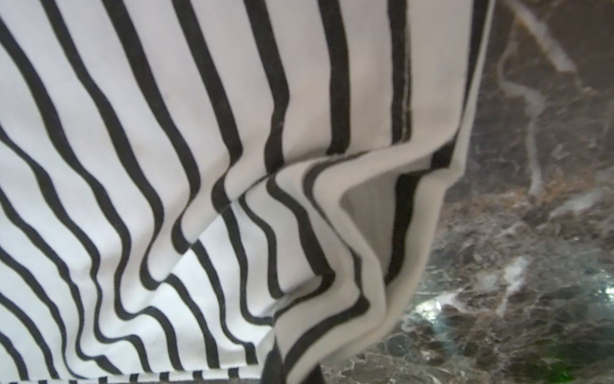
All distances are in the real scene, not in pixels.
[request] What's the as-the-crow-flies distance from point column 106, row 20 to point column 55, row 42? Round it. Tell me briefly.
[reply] About 2 centimeters.
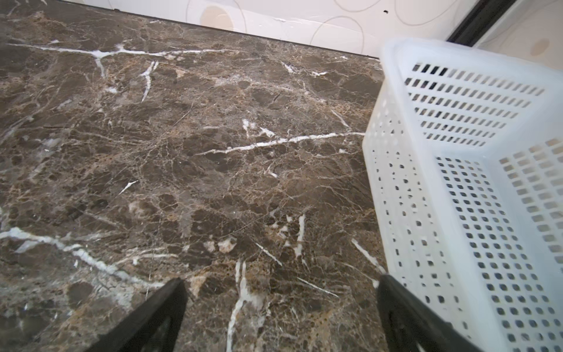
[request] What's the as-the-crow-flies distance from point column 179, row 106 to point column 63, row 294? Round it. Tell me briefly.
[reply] About 19 centimeters.
